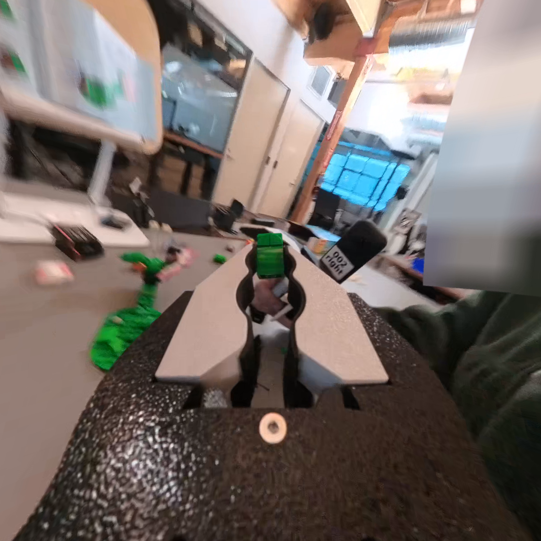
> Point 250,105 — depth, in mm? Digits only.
3962
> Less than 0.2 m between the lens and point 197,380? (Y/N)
Y
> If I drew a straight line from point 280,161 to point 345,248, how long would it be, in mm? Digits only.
5264
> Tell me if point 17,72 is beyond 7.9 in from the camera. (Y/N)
Y
